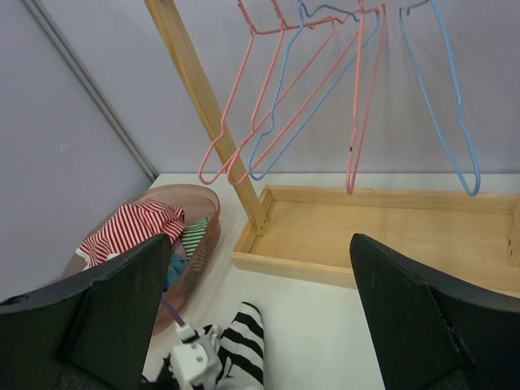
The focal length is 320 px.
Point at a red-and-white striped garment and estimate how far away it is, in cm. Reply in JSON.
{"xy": [138, 221], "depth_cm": 74.2}
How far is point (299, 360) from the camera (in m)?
0.570
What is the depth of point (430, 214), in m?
0.699
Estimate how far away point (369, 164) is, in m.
0.837
